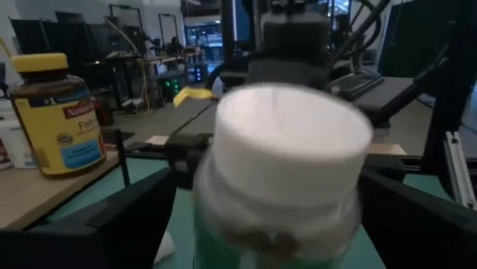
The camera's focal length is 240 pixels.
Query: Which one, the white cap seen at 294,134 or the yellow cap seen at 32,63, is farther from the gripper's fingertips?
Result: yellow cap
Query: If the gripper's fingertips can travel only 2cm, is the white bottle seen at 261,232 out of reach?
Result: Yes
